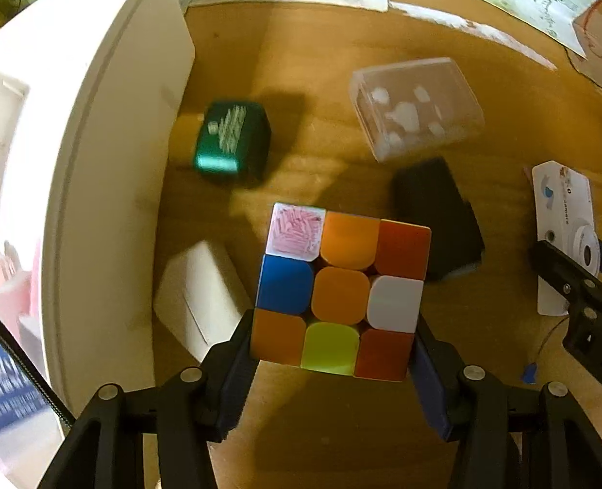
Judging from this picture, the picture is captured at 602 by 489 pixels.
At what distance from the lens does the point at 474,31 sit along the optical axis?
15.1 cm

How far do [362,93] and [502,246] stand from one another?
0.114m

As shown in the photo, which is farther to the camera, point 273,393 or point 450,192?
point 273,393

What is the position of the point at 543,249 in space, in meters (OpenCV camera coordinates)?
(0.127, 0.003, 0.119)

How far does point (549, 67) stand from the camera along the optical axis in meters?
0.147

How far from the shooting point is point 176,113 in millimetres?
149

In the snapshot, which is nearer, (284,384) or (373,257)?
(373,257)

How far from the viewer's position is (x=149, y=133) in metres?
0.124

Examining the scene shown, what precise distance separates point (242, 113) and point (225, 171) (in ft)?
0.083

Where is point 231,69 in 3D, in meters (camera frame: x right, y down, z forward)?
(-0.045, -0.105, 0.155)

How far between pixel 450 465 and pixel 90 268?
0.731 ft

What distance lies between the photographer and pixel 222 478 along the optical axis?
0.140m

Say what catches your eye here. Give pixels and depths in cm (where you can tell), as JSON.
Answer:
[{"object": "green box", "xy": [231, 142], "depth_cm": 11.3}, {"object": "wooden table", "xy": [329, 448], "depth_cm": 14.0}, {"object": "white storage bin", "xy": [101, 168], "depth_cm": 9.2}, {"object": "black adapter", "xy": [438, 218], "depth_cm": 12.2}, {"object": "white block", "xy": [197, 298], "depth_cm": 12.2}, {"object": "clear plastic case", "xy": [414, 108]}]

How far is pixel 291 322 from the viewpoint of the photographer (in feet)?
0.299

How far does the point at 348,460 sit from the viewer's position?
0.455ft

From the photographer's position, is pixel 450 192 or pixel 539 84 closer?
pixel 450 192

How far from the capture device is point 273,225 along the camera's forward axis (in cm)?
9.3

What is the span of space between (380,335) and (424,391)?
0.023m
